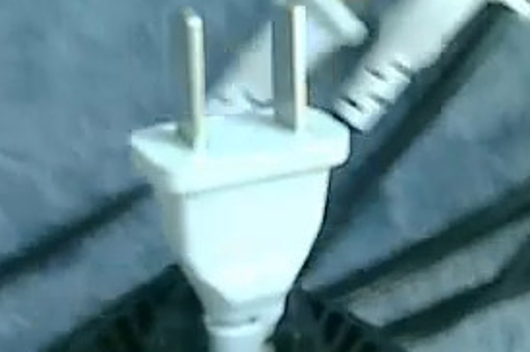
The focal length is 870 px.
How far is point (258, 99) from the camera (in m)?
0.17
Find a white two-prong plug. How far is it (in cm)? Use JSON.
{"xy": [240, 178], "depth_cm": 11.3}
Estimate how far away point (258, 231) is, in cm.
11.7
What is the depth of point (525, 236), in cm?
18.1
